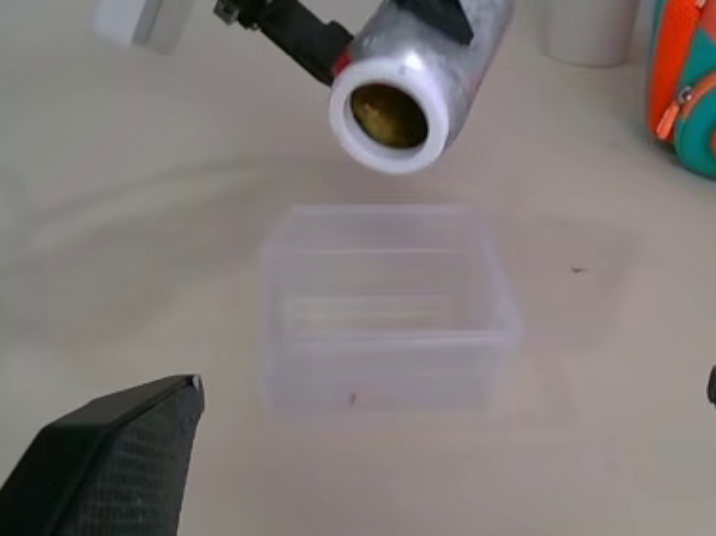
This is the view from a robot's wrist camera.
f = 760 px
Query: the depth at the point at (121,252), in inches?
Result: ~15.6 in.
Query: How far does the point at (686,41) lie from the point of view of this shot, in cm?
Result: ~47.3 cm.
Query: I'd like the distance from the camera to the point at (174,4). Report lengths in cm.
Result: ~29.5 cm.
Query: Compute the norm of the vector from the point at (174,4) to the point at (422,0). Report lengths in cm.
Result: ~9.4 cm.
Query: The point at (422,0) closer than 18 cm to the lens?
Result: No.
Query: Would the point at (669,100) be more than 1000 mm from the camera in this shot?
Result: No.
